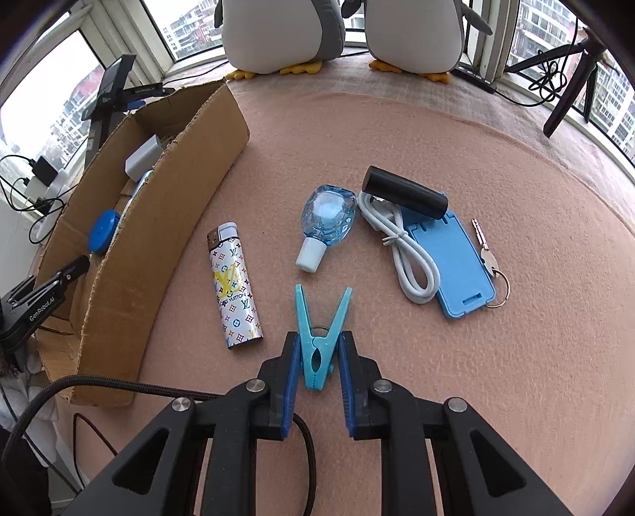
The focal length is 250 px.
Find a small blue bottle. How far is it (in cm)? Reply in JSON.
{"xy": [327, 220], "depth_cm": 13.8}
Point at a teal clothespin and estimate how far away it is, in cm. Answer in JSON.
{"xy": [319, 341], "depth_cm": 11.4}
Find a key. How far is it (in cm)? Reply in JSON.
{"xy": [486, 254], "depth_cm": 12.7}
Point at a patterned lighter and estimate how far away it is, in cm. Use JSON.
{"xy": [234, 286], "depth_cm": 13.9}
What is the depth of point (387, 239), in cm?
13.0
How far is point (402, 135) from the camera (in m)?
0.174
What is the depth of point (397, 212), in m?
0.136
